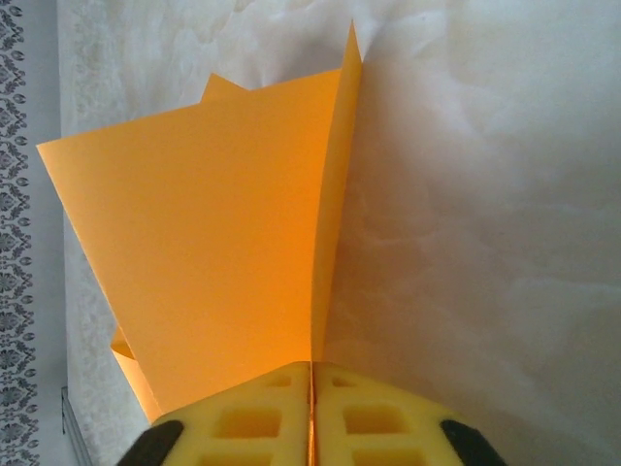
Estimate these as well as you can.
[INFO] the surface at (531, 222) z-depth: 7 cm
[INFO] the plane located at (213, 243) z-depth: 10 cm
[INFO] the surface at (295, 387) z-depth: 8 cm
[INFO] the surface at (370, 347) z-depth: 10 cm
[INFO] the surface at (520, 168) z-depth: 7 cm
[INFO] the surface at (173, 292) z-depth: 11 cm
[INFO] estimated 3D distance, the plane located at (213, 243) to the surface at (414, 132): 6 cm
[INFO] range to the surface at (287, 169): 9 cm
